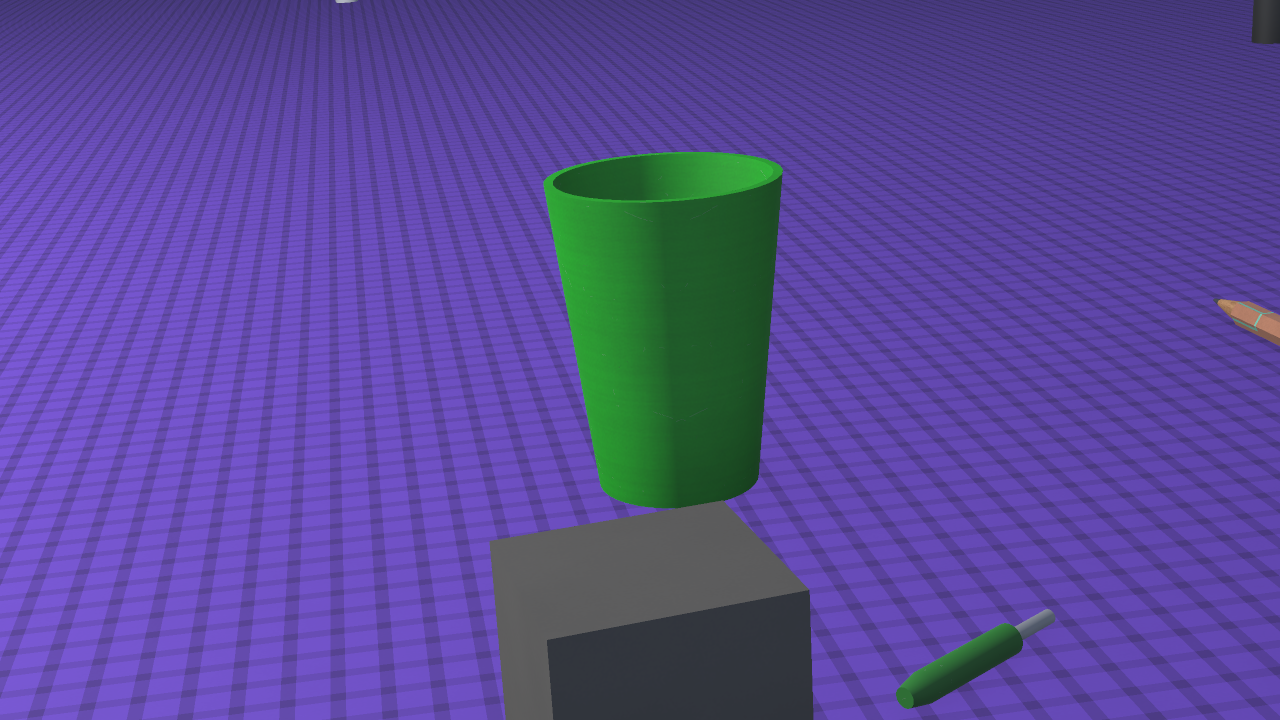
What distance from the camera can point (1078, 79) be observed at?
130.7 centimetres

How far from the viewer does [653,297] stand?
1.738 ft

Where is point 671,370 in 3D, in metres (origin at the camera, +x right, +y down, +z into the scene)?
(0.010, 0.003, 0.539)

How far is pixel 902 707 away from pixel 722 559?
0.074m

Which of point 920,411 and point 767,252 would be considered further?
point 920,411

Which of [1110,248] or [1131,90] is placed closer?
[1110,248]

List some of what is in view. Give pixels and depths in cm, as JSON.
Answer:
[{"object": "cup", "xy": [670, 316], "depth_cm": 53.2}]

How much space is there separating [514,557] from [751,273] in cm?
17.1

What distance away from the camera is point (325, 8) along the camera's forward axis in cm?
212.9

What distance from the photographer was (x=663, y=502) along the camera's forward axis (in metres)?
0.559

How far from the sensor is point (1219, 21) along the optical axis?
1.563 m

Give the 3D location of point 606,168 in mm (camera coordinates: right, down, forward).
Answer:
(-11, -64, 582)

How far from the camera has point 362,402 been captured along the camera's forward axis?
0.679m

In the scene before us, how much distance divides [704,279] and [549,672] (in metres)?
0.196

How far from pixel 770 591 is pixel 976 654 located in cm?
9.0

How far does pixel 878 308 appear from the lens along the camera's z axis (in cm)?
76.1

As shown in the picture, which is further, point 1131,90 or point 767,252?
point 1131,90

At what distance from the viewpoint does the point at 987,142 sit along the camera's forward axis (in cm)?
109.8
